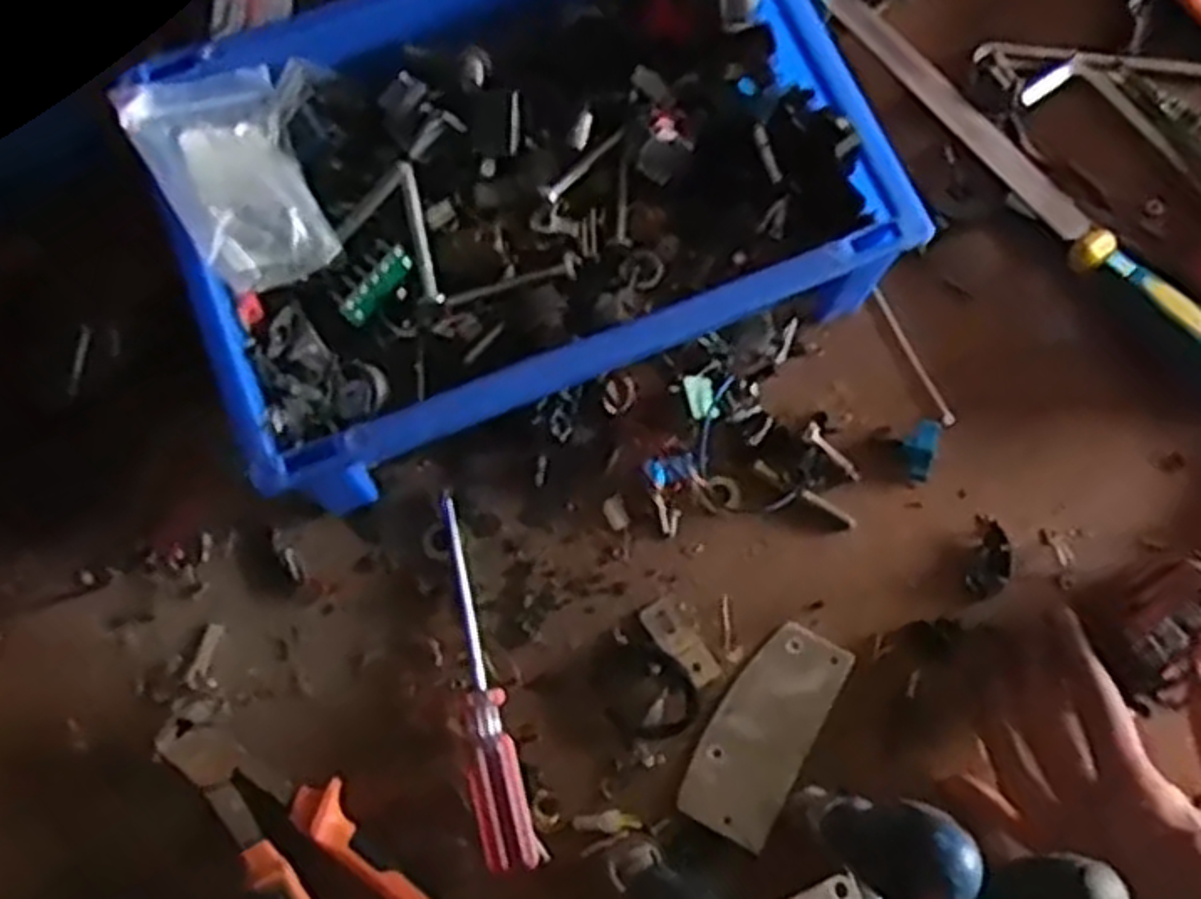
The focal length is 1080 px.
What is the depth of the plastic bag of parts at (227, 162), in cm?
48.3
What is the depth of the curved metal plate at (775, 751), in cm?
49.8
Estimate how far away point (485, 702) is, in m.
0.48
